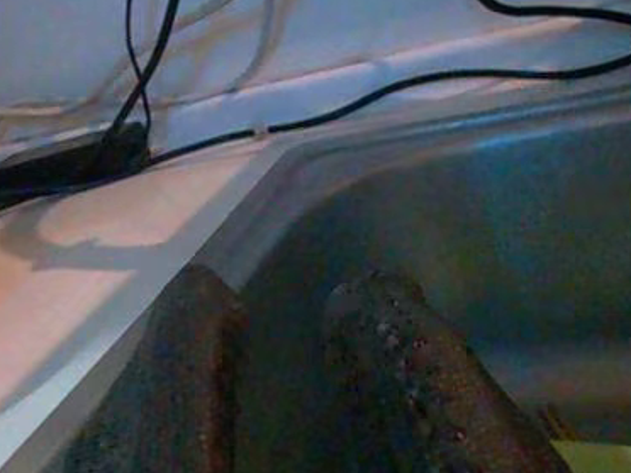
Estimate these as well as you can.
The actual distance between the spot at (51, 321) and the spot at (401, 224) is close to 20.5 centimetres.
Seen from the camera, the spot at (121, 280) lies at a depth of 32.7 centimetres.
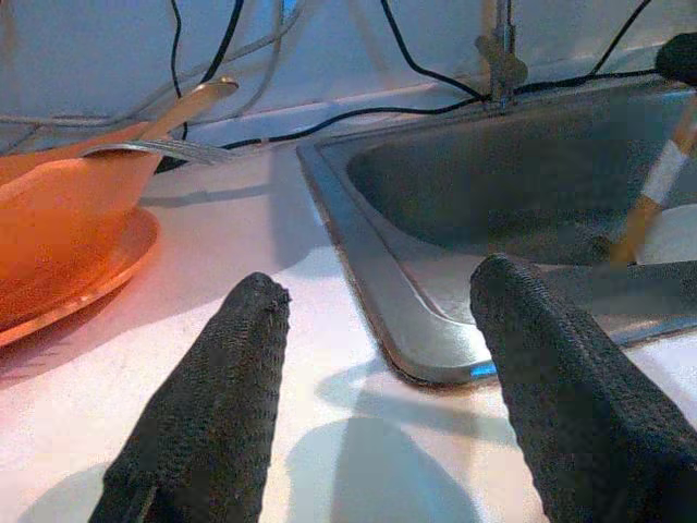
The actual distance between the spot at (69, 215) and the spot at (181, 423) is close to 14.9 centimetres.
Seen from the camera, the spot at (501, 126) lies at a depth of 49.8 centimetres.
